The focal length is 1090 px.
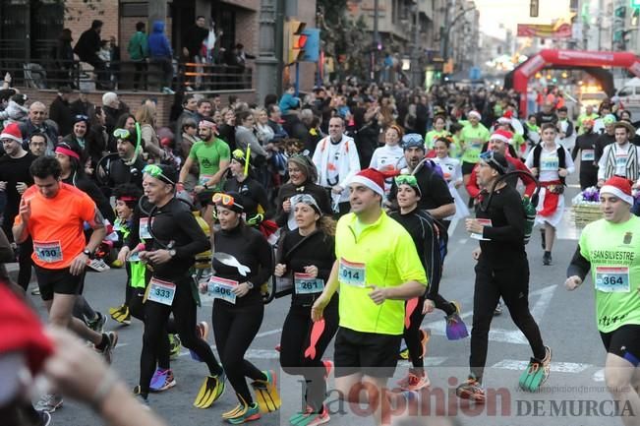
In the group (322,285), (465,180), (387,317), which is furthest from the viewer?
(465,180)

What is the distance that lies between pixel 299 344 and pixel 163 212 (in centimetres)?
138

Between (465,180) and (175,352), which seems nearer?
(175,352)

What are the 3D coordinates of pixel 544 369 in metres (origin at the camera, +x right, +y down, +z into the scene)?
(1.70, 1.18, 8.27)

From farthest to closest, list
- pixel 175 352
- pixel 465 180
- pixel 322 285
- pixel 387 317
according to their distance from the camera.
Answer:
pixel 465 180, pixel 175 352, pixel 322 285, pixel 387 317

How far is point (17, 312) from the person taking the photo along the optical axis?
1971 millimetres

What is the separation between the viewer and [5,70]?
2269 centimetres

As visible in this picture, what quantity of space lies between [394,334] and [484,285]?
6.51ft

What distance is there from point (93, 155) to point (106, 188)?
1.57m

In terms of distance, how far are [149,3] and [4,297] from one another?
818 inches

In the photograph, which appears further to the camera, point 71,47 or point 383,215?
point 71,47

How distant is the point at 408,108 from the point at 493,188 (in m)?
22.3

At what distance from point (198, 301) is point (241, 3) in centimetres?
2469

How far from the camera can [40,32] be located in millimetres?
24594

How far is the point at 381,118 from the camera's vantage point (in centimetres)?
2325

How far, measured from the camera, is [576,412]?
7699 millimetres

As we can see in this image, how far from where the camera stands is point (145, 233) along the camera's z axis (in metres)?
8.02

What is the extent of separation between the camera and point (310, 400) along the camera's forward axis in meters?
7.54

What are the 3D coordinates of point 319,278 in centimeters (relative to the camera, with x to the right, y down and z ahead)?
(-1, 46, 757)

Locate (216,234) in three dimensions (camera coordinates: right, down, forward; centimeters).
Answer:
(-73, 15, 775)

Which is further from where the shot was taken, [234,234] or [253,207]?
[253,207]

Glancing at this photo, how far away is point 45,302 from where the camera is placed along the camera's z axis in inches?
320

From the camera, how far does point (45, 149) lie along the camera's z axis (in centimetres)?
1172
